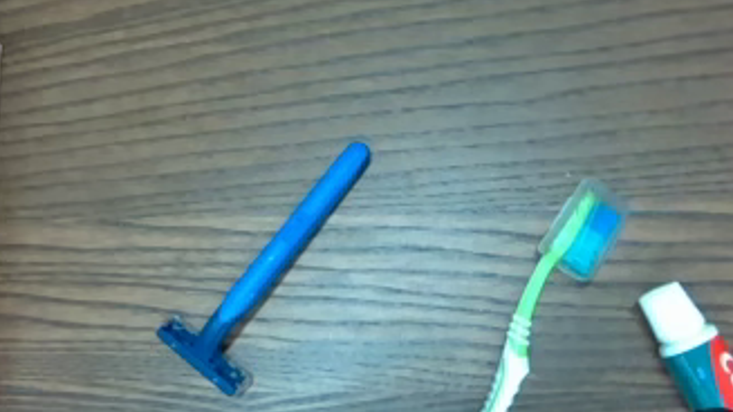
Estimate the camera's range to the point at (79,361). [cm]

30.0 cm.

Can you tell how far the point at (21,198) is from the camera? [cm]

31.8 cm.

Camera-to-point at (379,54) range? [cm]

32.1 cm.

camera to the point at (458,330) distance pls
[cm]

29.3 cm.

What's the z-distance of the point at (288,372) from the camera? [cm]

29.3 cm.

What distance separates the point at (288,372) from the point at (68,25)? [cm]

19.4 cm.

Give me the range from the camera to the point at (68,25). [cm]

33.6 cm.

